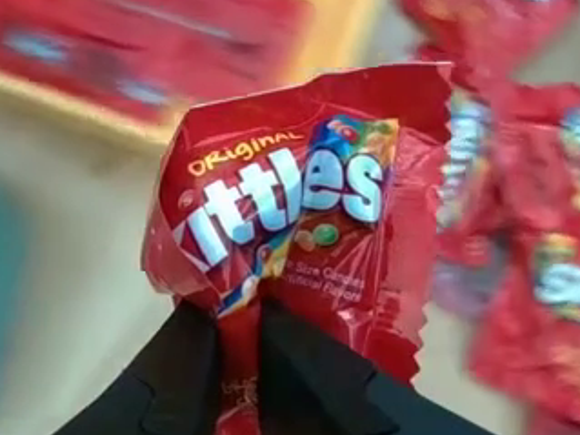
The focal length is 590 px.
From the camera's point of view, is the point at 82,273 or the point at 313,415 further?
the point at 82,273

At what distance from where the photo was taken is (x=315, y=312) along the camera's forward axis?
0.105 meters

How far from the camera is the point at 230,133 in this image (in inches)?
3.83

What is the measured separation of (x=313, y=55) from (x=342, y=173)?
173 millimetres

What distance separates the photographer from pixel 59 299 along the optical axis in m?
0.241

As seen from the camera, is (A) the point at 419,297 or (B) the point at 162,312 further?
(B) the point at 162,312

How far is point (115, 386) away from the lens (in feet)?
0.221

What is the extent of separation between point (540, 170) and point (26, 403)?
0.228m

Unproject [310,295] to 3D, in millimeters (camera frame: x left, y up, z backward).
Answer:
(-3, -14, -105)

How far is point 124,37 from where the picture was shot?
0.254 meters

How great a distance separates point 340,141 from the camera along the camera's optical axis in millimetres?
103

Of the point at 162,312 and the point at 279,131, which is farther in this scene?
the point at 162,312

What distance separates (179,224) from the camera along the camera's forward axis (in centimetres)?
9.1

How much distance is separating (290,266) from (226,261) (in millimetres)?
16

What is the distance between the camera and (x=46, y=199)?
9.79 inches

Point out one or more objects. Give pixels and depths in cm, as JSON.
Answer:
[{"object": "red candy packet", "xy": [311, 212], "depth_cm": 10.3}]

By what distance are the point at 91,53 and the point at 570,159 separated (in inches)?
7.86

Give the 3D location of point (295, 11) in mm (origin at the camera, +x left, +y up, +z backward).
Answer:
(-1, 90, -263)
